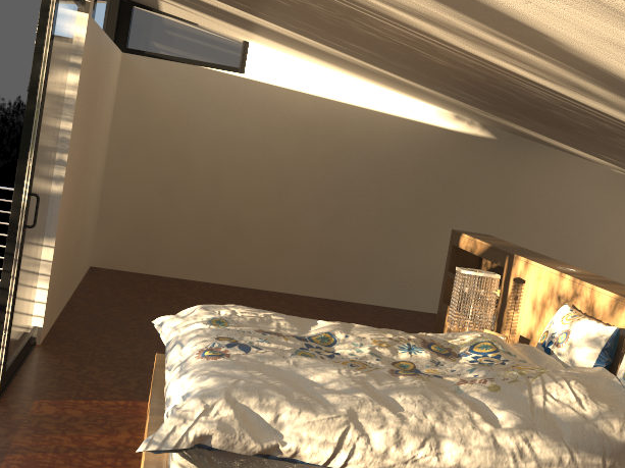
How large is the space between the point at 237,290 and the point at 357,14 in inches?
148

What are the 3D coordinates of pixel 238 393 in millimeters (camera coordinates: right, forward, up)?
(-249, 3034, -530)

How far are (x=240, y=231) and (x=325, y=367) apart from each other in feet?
16.8

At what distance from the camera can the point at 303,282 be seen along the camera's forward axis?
865 cm

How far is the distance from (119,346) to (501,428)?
3.15 m

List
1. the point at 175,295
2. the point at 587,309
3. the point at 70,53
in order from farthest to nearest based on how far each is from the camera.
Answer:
1. the point at 175,295
2. the point at 70,53
3. the point at 587,309

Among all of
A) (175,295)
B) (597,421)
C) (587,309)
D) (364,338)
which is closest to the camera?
(597,421)

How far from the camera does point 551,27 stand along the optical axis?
13.1ft

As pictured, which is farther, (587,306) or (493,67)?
(493,67)

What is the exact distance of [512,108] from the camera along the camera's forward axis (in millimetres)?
7002

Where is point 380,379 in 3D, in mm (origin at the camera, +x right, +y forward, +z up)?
(260, 3450, -555)

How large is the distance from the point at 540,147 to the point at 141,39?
3.98m

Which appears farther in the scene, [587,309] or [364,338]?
[587,309]

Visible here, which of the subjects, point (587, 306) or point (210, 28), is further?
point (210, 28)

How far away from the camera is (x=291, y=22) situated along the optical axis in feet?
20.9

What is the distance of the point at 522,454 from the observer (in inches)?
122

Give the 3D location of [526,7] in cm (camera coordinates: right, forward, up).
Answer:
(91, 379, 96)

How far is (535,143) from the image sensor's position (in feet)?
28.9

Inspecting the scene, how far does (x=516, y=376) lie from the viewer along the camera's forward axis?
3566 mm

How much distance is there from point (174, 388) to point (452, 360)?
1370mm

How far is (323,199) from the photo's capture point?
858cm

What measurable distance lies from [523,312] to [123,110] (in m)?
4.41

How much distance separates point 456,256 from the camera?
690 centimetres
